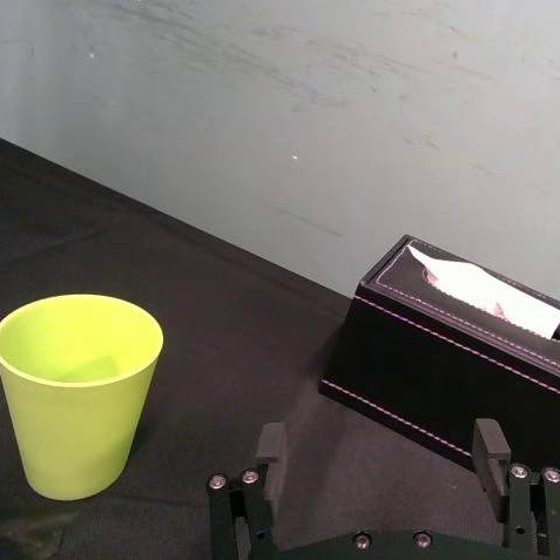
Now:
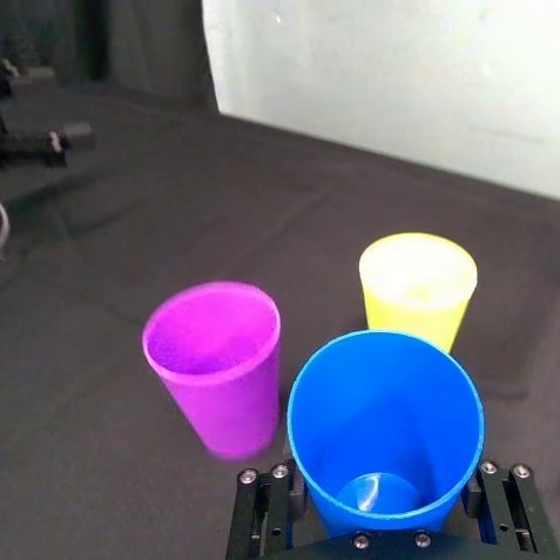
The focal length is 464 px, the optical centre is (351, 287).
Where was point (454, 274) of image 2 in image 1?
[140, 350]
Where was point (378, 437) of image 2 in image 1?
out of view
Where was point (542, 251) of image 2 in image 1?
[296, 339]
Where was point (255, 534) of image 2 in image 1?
on the gripper
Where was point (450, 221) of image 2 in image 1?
[207, 294]
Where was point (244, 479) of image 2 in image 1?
on the gripper
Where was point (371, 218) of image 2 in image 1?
[115, 278]
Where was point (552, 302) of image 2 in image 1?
[289, 394]
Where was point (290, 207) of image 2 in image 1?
[12, 248]
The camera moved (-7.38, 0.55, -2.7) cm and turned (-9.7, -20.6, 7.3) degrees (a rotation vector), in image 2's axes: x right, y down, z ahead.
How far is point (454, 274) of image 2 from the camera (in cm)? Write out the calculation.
Match in image 1: (140, 350)
Lens distortion: small
With the camera's turn undone = (140, 350) rotated by (9.7, 20.6, -7.3) degrees = (325, 282)
Parallax in x = 325 - 454 = -129 px
Pixels from centre = 325 - 351 = -26 px
Depth = (focal length * move right - pixels from centre * move ahead) / parallax = (464 * (-7.38) - (-26) * (-2.7)) / (-129) = (-3424.32 - 70.2) / (-129) = -3494.52 / (-129) = 27.1 cm
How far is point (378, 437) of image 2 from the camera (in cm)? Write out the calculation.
Match in image 1: out of view, so can't triangulate
Estimated depth: about 18.8 cm
